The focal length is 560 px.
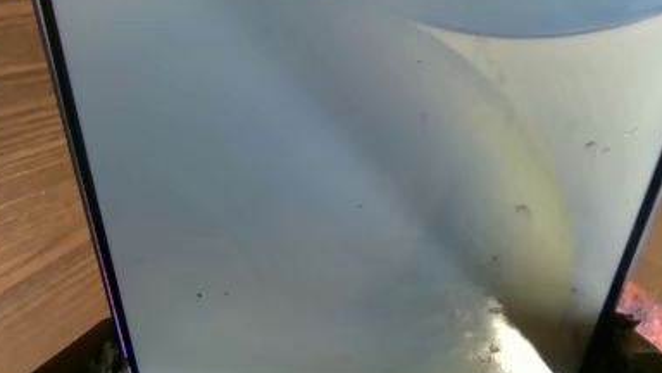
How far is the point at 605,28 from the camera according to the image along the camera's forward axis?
0.207ft

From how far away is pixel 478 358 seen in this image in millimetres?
92

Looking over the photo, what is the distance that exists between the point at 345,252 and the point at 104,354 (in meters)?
0.036

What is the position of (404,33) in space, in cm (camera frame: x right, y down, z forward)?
(0.9, -1.8, 6.4)

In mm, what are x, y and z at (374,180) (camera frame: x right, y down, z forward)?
(6, -1, 75)

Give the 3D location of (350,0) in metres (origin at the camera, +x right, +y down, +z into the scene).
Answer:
(0.002, -0.021, 0.062)

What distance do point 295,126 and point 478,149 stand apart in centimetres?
2.4

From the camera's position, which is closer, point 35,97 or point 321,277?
point 321,277

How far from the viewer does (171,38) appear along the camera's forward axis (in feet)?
0.213

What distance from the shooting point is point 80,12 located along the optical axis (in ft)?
0.207

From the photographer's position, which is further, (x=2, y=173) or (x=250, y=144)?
(x=2, y=173)

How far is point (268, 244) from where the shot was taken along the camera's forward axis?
0.266 feet

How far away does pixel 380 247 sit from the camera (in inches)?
3.18

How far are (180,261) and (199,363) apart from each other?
2.1cm

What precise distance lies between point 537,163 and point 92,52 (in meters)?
0.057

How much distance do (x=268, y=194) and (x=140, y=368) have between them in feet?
0.108

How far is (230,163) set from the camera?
7.4cm

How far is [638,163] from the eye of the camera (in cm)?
7.1

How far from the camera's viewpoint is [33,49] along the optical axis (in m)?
0.194

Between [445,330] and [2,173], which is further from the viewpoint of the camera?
[2,173]

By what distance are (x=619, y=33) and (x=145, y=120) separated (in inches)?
2.29
